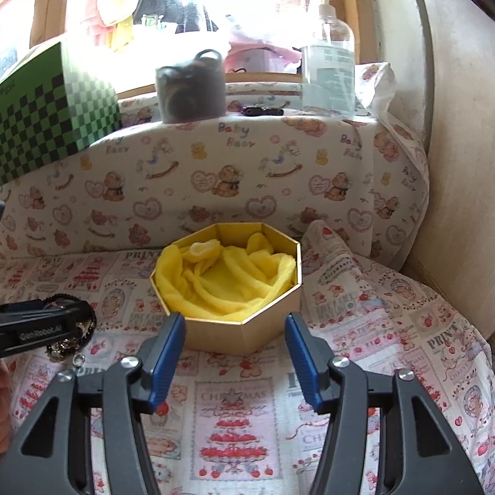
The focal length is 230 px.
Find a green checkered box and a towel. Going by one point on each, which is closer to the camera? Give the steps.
Green checkered box: at (71, 97), depth ≈ 14.6 cm
Towel: at (204, 281), depth ≈ 20.7 cm
Compare the depths: 14.6 < 20.7
Closer to the camera: green checkered box
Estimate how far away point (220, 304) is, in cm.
17.7
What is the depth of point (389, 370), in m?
0.127
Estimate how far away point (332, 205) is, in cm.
26.5
